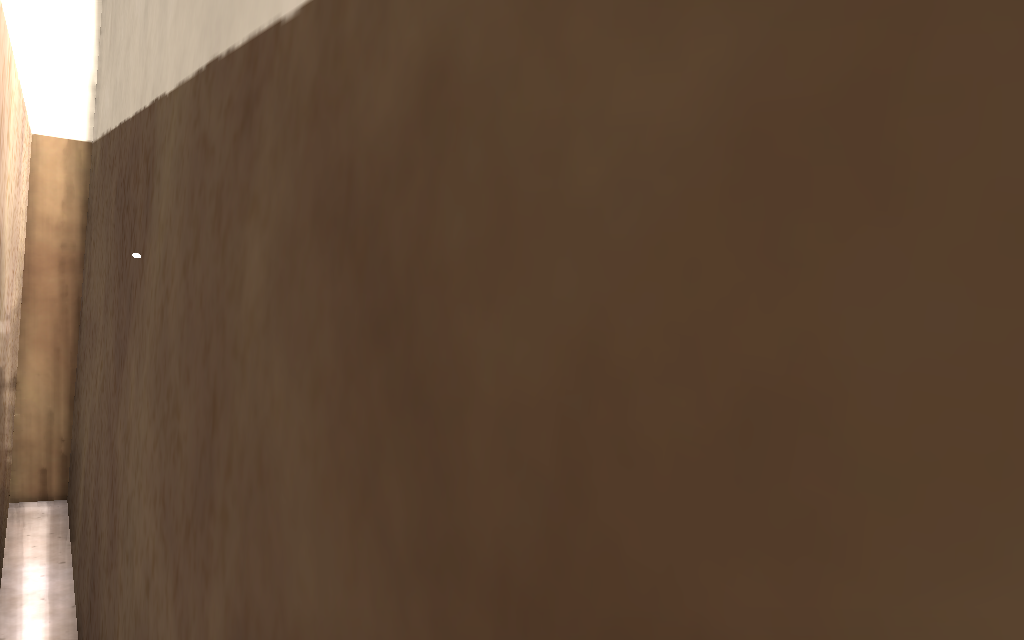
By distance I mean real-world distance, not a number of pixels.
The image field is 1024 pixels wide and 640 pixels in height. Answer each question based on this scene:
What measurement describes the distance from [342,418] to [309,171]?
0.493 feet

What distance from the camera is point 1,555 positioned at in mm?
1827

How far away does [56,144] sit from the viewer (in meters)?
2.379

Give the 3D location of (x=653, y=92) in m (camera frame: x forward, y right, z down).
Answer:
(0.194, 0.035, -0.056)

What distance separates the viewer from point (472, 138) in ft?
0.900

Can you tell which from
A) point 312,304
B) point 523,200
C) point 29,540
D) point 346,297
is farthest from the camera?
point 29,540

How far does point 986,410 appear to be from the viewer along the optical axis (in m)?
0.122

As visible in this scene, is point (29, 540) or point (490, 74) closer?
point (490, 74)

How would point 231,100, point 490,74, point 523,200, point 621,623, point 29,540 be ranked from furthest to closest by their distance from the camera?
point 29,540 > point 231,100 > point 490,74 > point 523,200 > point 621,623

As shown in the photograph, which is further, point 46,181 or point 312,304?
point 46,181

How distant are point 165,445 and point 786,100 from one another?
2.680ft

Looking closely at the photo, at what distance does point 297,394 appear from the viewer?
0.436 meters

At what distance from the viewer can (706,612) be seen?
0.170 m

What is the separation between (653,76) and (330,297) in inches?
9.60

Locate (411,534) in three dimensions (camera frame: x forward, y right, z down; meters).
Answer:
(0.299, -0.038, 0.082)

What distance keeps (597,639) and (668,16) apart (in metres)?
0.157

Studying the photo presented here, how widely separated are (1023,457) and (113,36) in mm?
2151

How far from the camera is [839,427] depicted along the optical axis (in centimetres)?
14.4

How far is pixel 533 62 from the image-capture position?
24.3cm

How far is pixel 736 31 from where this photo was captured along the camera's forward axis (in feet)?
0.563

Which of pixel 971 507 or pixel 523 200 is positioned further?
pixel 523 200

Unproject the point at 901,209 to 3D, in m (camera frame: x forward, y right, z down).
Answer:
(0.136, 0.068, -0.019)

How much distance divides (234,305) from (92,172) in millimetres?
2074
